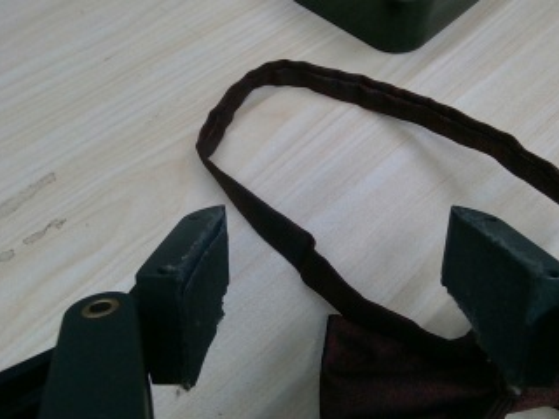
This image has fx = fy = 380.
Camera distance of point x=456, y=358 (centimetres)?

11

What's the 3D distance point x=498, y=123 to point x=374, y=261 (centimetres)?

9

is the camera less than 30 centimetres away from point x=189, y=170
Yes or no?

yes

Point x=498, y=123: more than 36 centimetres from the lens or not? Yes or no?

no

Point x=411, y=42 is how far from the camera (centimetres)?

19

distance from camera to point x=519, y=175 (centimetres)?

15

